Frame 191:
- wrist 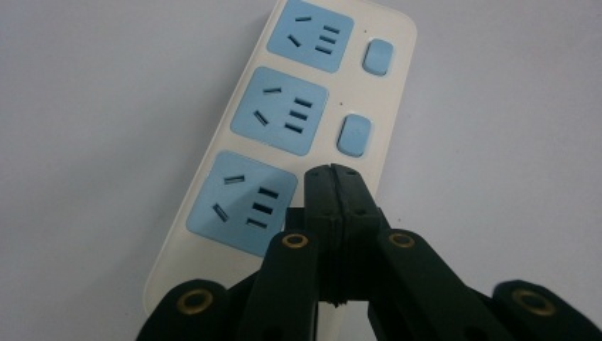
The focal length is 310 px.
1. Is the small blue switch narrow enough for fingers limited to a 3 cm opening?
Yep.
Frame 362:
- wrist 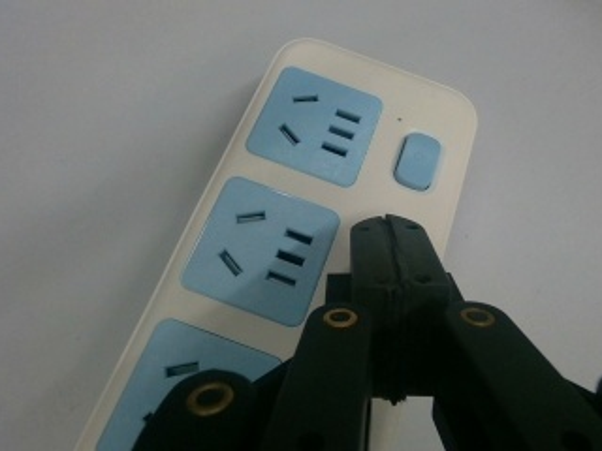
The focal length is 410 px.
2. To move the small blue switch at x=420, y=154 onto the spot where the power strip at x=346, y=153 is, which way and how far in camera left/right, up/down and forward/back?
Left 2.3 cm, up 0.0 cm, back 0.3 cm.
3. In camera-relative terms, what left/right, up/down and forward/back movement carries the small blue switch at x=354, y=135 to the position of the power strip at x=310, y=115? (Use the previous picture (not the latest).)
Left 1.9 cm, up 0.9 cm, forward 0.1 cm.
